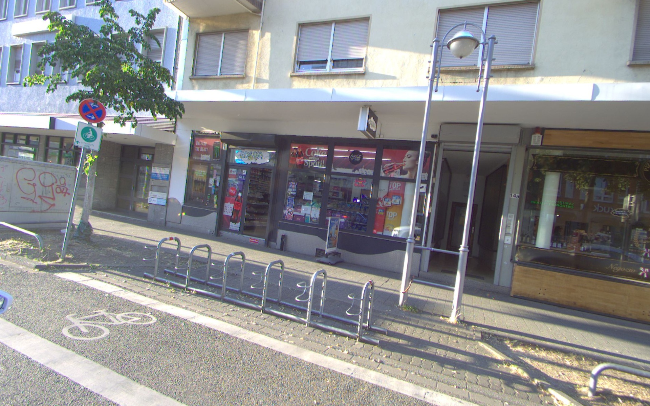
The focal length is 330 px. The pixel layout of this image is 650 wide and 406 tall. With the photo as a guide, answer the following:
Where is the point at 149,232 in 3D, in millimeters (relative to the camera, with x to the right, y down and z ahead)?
(-5377, 593, 10124)

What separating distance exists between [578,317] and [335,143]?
6.58 meters

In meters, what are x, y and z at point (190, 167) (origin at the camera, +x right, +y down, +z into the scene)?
(-4.60, -1.45, 11.28)

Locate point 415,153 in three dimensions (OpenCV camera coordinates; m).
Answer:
(2.23, -1.41, 8.38)

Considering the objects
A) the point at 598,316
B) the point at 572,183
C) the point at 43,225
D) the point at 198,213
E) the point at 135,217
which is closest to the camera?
the point at 598,316

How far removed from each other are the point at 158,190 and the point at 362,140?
7.51 m

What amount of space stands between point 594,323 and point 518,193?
9.21 feet

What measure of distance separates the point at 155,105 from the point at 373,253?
233 inches

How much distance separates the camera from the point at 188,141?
1137cm

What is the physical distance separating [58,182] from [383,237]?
849 cm

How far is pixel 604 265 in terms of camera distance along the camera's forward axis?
681 centimetres

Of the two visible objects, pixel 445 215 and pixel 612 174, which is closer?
pixel 612 174

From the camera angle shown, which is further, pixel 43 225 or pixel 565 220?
pixel 565 220

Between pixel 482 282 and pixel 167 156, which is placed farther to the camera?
pixel 167 156

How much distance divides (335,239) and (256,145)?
3.68 m

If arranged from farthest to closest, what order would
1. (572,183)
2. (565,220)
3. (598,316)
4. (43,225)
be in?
(565,220) > (572,183) > (43,225) > (598,316)

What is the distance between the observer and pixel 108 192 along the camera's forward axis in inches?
537

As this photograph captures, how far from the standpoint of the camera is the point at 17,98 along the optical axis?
15392 millimetres

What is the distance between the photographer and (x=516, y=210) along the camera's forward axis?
7516 millimetres

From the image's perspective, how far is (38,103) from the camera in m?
14.8

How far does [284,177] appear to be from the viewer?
9.84m

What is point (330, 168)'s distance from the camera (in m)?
9.27

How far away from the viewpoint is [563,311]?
6.73 meters
